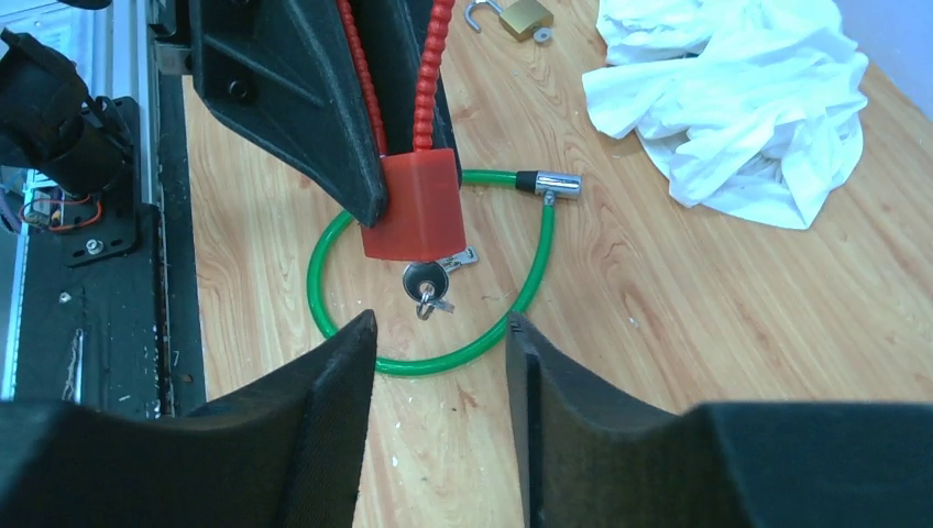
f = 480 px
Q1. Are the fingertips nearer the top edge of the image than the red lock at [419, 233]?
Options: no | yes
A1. no

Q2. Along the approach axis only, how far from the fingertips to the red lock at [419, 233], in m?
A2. 0.010 m

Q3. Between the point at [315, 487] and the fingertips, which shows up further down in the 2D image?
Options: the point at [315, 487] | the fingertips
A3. the point at [315, 487]

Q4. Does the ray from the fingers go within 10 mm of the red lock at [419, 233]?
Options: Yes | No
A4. No

